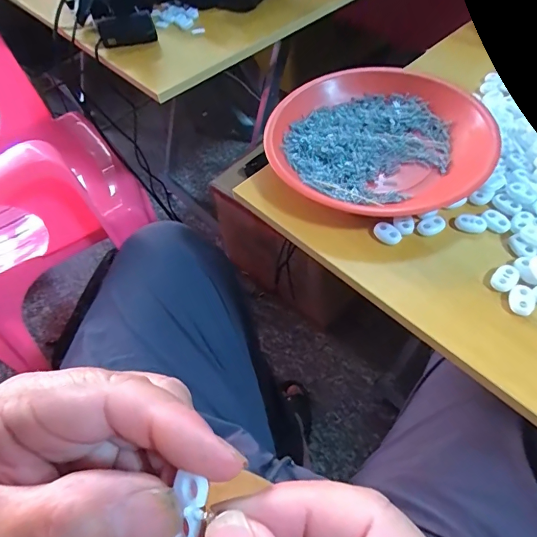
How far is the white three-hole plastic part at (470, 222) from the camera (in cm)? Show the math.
Endpoints: (454, 221), (487, 227)
Real size ≈ 2.6 cm
Apparent size = √((487 − 454)² + (227 − 221)²) = 34 px
Focal length ≈ 400 px
Distance from the camera = focal length × real size ÷ apparent size = 400 × 2.6 ÷ 34 = 30.6 cm
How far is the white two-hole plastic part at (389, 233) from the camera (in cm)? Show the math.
Endpoints: (375, 224), (398, 243)
Real size ≈ 2.3 cm
Apparent size = √((398 − 375)² + (243 − 224)²) = 30 px
Distance from the camera = focal length × real size ÷ apparent size = 400 × 2.3 ÷ 30 = 30.7 cm
